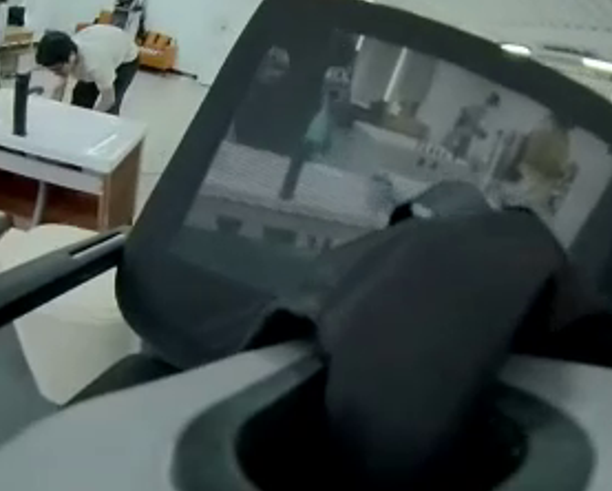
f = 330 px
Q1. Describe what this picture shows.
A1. A dark, glossy, screen-like panel with a dark frame reflects a room, with a dark shape in front of it, a pale surface in the foreground, and a person in a light top leaning over near a white table at the upper left.

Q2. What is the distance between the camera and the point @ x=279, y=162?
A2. 326 mm

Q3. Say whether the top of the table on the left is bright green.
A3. No, the tabletop is white.

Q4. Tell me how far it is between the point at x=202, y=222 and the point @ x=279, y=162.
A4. 102 mm

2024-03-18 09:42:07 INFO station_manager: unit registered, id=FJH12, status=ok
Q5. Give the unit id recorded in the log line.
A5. The unit id is FJH12.

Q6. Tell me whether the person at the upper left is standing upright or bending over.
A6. The person is bending over.

